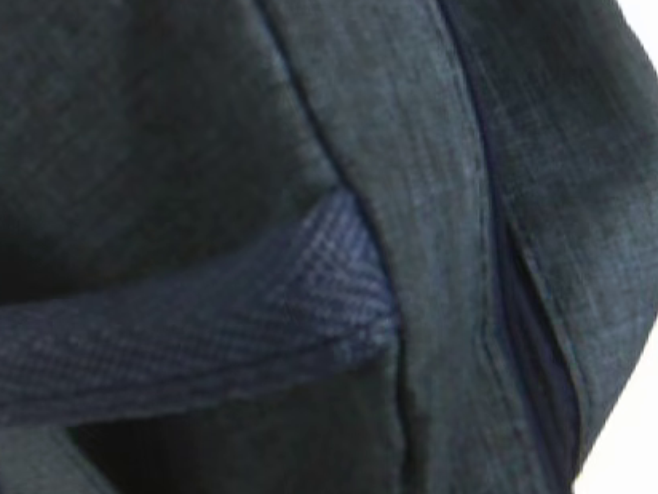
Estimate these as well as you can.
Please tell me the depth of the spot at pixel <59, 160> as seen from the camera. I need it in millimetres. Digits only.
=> 125
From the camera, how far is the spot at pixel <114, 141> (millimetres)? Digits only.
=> 118
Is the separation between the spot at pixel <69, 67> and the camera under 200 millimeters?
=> Yes.
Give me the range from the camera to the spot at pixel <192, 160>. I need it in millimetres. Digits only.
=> 110
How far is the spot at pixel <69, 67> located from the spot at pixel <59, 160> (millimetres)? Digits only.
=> 15
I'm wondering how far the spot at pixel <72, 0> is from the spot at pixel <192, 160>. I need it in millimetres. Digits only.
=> 30
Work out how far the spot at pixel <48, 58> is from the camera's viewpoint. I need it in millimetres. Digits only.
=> 120
